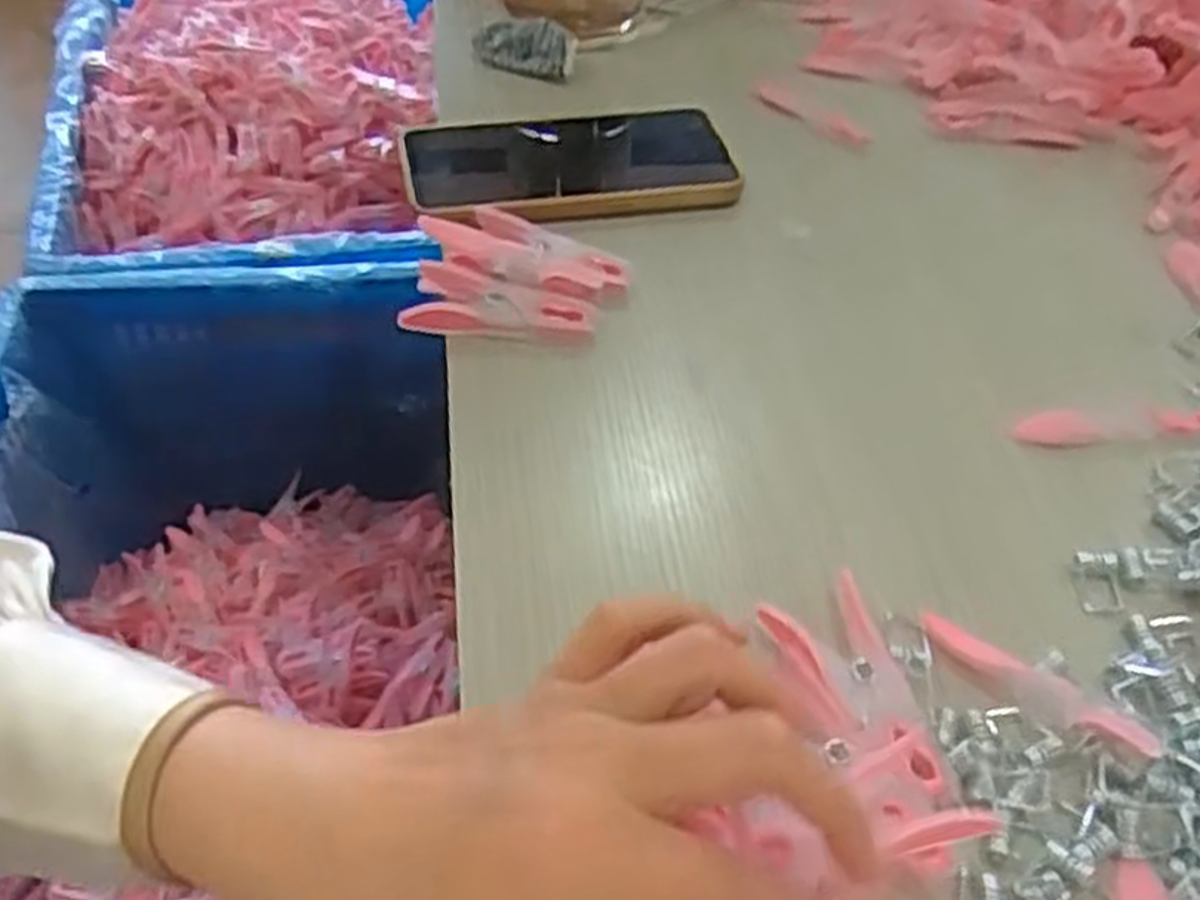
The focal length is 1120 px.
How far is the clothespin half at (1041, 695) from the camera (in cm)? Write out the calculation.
Opposite edges: (920, 623), (1156, 757)
Real size ≈ 8.4 cm
Size in the image = √((1156 − 920)² + (757 − 623)²) = 271 px
Depth = focal length × real size / size in the image = 1120 × 8.4 / 271 = 34.7 cm
